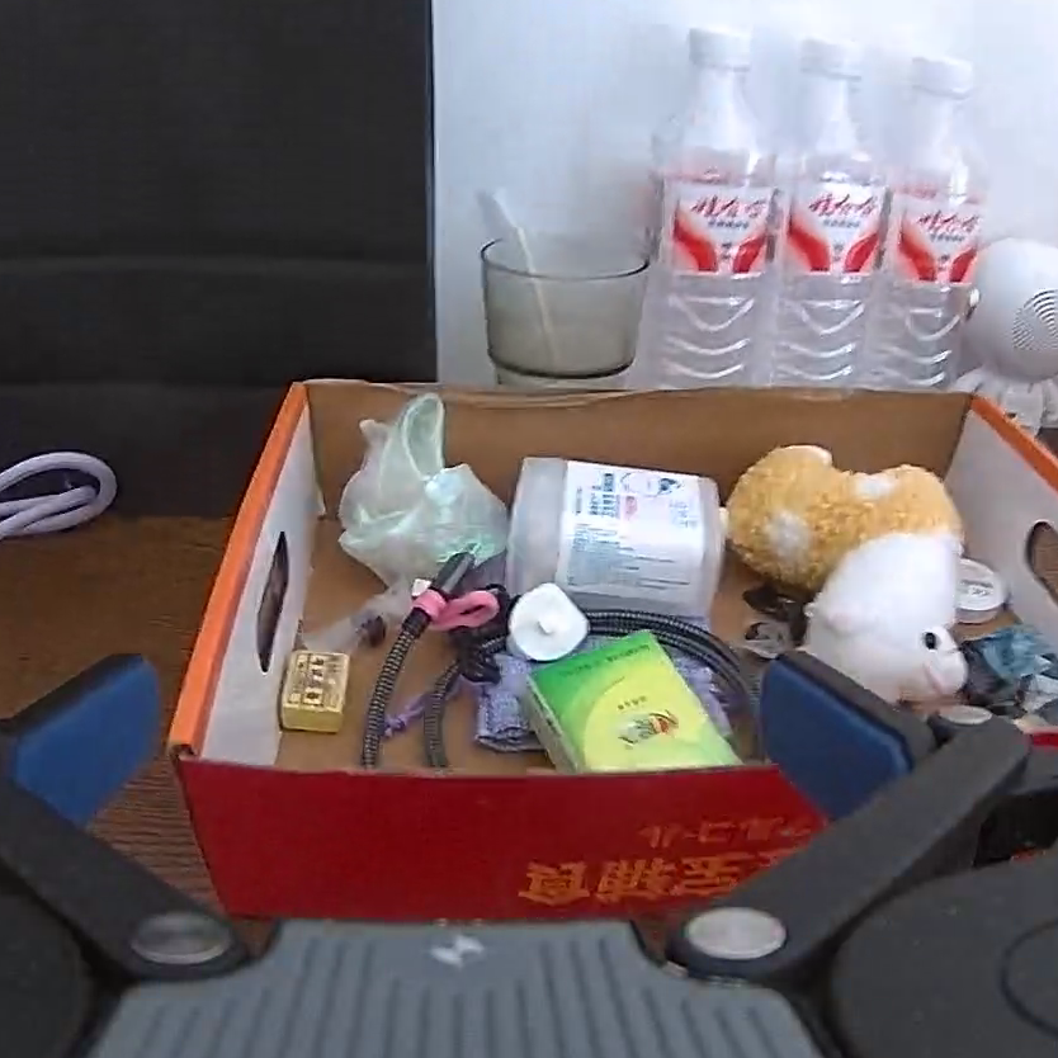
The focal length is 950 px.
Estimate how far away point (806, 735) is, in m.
0.117
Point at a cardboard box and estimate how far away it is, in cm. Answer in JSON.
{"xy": [300, 834], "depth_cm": 22.3}
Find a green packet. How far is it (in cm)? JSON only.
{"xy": [617, 702], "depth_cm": 28.8}
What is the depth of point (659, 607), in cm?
35.9
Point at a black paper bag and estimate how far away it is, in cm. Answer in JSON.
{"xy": [165, 66], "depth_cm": 36.7}
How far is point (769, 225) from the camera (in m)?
0.457
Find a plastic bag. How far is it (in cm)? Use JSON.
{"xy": [412, 508], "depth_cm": 36.7}
